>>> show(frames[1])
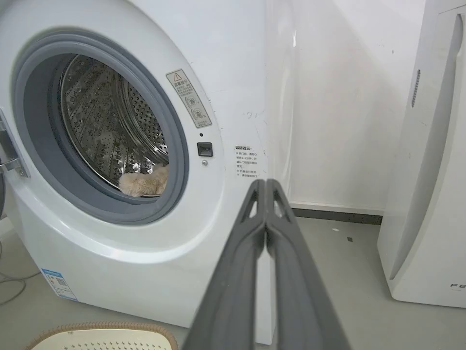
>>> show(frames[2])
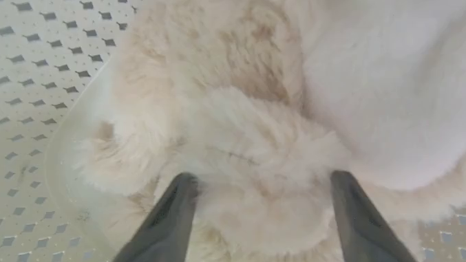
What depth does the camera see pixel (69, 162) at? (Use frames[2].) The camera is separated from pixel (69, 162) by 253 mm.
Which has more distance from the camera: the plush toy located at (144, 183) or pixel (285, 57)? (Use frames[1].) As for pixel (285, 57) and the plush toy located at (144, 183), the farther away is the plush toy located at (144, 183).
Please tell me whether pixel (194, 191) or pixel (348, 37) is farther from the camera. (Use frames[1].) For pixel (194, 191) versus pixel (348, 37), the deeper object is pixel (348, 37).
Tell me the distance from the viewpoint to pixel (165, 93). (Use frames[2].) Measured from the camera, pixel (165, 93) is 145 mm away.
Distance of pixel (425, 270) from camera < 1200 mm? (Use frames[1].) Yes.
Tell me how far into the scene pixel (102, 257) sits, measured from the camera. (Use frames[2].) Pixel (102, 257) sits 239 mm from the camera.
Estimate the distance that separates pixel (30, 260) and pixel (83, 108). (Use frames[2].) The Euclidean distance from pixel (30, 260) to pixel (83, 108) measures 102 mm.
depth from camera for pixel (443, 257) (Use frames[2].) Pixel (443, 257) has a depth from the camera of 145 mm.
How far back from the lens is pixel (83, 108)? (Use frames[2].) The distance between the camera and pixel (83, 108) comes out to 244 mm.
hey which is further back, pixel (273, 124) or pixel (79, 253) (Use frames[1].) Of pixel (273, 124) and pixel (79, 253), the one with the larger depth is pixel (79, 253).
